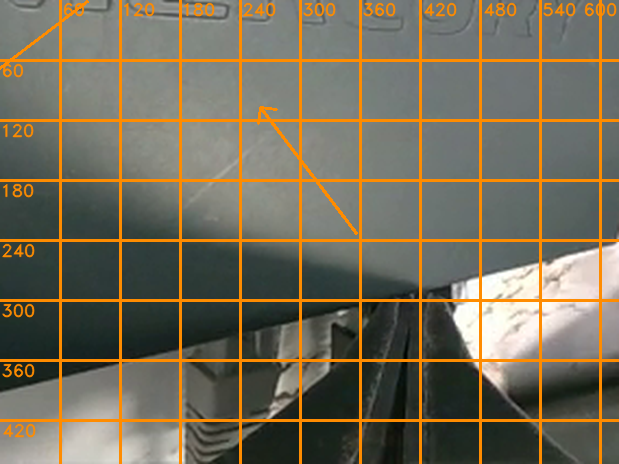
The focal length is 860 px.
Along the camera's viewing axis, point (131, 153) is 106 mm out.
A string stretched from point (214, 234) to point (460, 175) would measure 46 mm.
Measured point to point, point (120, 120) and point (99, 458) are 70 mm apart.
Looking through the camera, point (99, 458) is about 150 mm away.
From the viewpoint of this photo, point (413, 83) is 128 mm away.
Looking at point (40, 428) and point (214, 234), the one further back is point (40, 428).
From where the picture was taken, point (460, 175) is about 141 mm away.
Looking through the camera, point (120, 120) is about 103 mm away.
